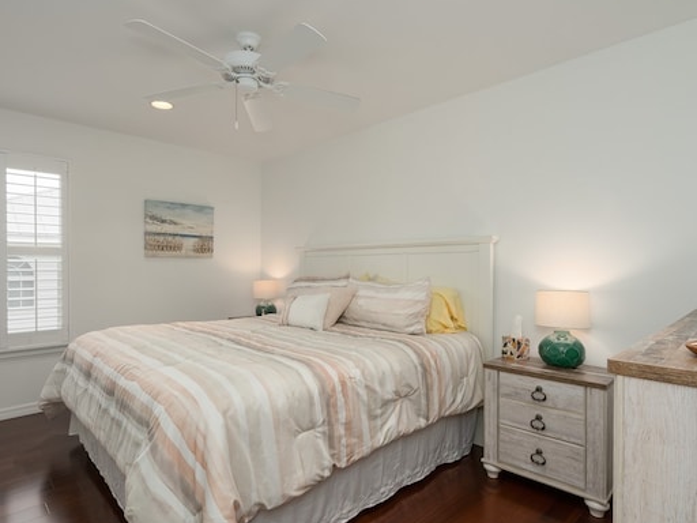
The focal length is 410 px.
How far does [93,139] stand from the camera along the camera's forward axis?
12.1ft

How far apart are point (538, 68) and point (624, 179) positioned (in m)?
0.89

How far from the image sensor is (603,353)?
7.89ft

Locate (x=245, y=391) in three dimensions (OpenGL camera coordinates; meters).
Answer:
(-0.40, -0.50, -1.55)

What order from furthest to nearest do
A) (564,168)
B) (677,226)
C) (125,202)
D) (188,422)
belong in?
(125,202) > (564,168) > (677,226) > (188,422)

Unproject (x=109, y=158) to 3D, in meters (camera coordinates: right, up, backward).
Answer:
(-2.23, 0.95, -3.79)

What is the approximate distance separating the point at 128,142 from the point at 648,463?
438 centimetres

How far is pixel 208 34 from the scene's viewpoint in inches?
88.2

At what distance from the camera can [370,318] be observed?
2.94 m

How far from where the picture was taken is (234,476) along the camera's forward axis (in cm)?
142

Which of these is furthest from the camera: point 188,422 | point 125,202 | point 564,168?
point 125,202

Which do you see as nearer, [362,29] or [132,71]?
[362,29]

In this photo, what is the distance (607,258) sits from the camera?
7.89 feet

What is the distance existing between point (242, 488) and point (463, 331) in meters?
1.88

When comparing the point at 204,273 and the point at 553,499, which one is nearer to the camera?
the point at 553,499

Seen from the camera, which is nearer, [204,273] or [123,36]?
[123,36]

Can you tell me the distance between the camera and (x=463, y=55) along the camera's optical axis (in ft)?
8.12

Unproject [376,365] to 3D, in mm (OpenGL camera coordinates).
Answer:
(139, -527, -2052)

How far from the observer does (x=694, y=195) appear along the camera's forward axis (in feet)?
7.04

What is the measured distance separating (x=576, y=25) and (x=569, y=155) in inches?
27.9

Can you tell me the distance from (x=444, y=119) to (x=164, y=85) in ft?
6.70

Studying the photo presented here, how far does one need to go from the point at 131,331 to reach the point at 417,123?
2650 mm

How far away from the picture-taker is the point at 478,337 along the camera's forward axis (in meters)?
2.85
